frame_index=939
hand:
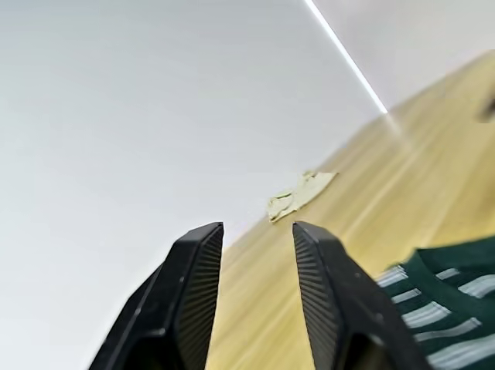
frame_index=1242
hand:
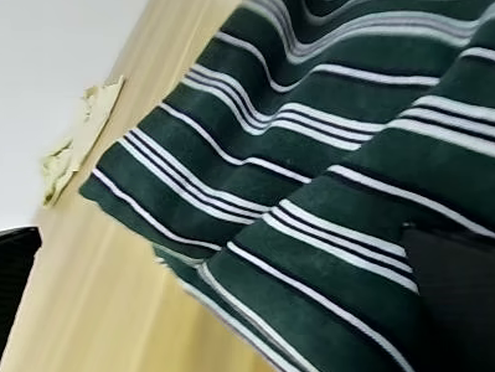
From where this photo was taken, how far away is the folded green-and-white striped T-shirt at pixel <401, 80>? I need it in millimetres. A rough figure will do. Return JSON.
{"value_mm": 141}

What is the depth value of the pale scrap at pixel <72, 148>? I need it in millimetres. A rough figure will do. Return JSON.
{"value_mm": 574}

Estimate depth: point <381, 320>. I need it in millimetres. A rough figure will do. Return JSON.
{"value_mm": 95}

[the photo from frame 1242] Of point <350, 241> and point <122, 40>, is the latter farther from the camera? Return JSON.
{"value": true}

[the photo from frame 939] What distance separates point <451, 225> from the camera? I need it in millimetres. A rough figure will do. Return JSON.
{"value_mm": 247}

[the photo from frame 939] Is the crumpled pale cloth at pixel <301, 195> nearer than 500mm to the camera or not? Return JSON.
{"value": false}

